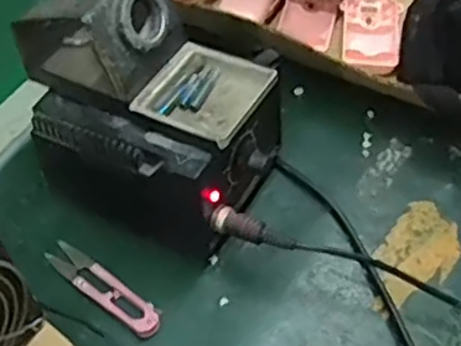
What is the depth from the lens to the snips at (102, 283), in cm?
48.6
